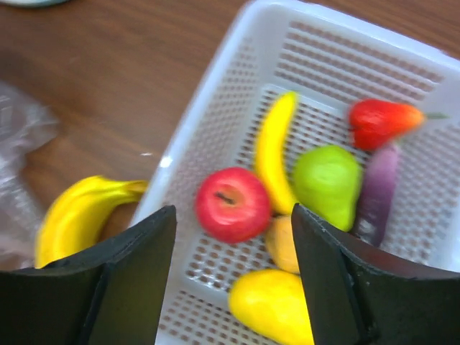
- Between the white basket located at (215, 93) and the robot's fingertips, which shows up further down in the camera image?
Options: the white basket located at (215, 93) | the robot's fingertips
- the robot's fingertips
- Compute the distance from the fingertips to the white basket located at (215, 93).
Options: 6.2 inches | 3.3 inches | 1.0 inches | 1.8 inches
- 6.2 inches
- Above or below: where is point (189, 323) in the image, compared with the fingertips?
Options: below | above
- below
